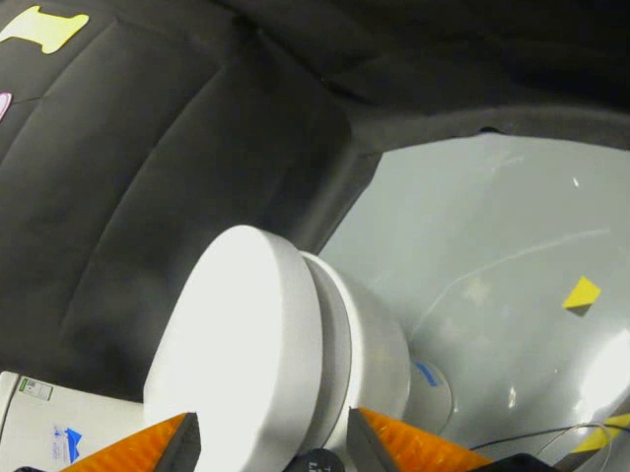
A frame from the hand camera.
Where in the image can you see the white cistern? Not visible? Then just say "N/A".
[46, 428]
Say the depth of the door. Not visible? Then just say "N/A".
N/A
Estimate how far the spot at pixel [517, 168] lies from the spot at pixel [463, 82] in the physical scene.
about 281mm
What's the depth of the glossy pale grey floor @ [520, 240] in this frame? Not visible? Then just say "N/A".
about 516mm
